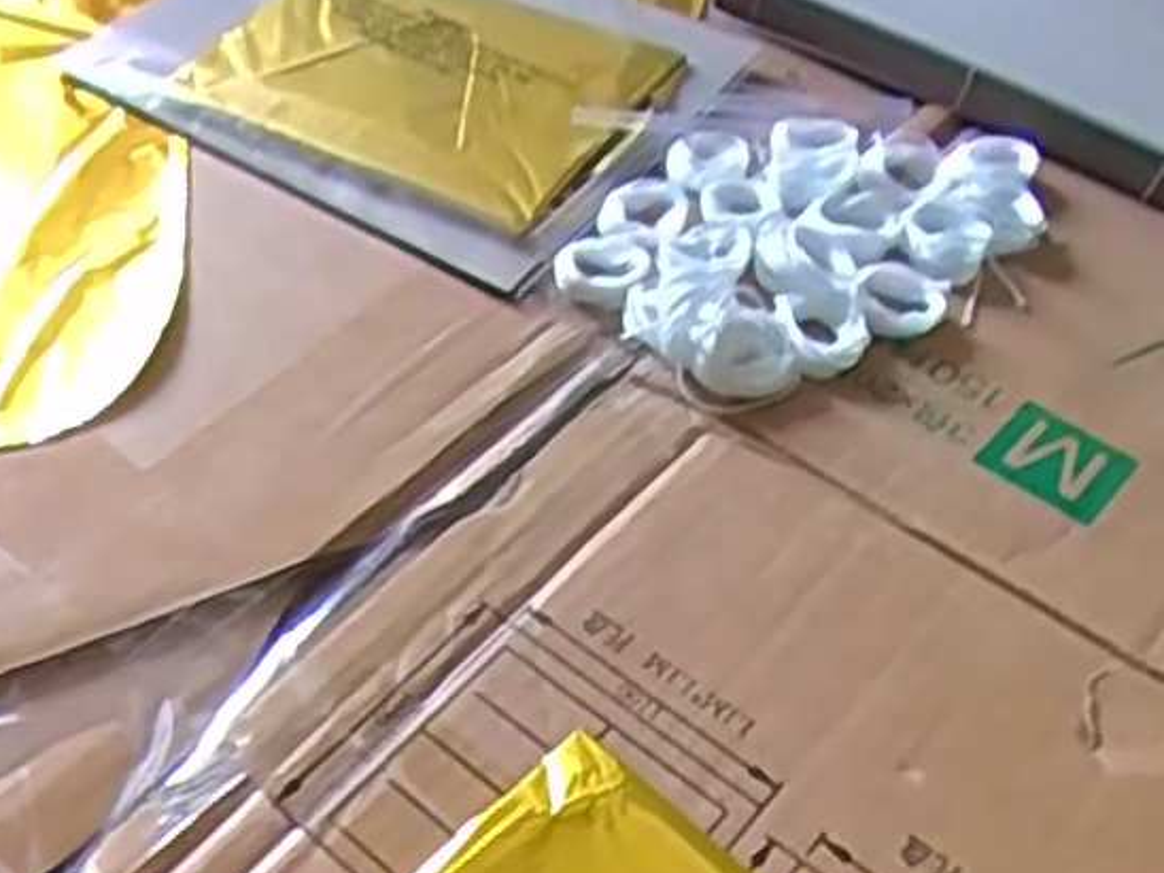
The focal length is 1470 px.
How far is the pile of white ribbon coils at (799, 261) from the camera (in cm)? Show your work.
Edge pixels: (559, 291), (1047, 221)
True size ≈ 15.5 cm
Size in the image = √((1047 - 559)² + (291 - 221)²) = 493 px
Distance = focal length · true size / size in the image = 1470 · 15.5 / 493 = 46.2 cm
